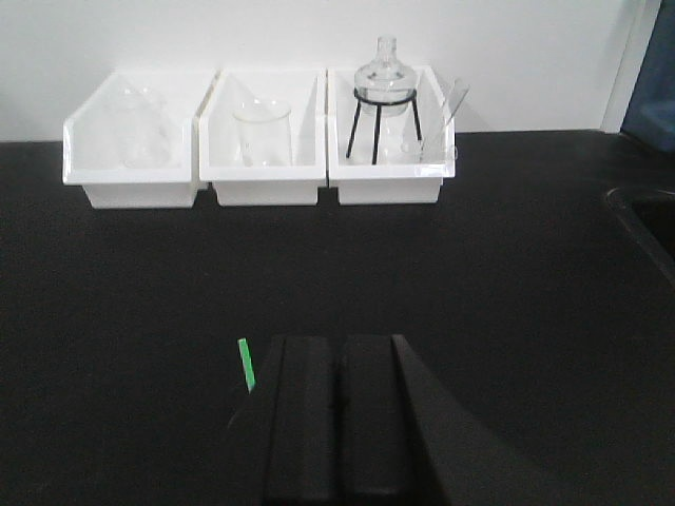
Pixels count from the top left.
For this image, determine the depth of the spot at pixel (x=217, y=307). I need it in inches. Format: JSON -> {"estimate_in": 21.1}
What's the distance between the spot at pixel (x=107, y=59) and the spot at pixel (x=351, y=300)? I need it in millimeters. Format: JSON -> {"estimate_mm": 539}
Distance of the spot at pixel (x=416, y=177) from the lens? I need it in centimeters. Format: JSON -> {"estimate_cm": 64.0}
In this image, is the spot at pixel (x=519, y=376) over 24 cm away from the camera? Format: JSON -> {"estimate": true}
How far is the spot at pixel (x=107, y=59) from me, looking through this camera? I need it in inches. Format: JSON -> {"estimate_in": 30.7}
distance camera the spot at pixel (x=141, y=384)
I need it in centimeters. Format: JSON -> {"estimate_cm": 46.1}
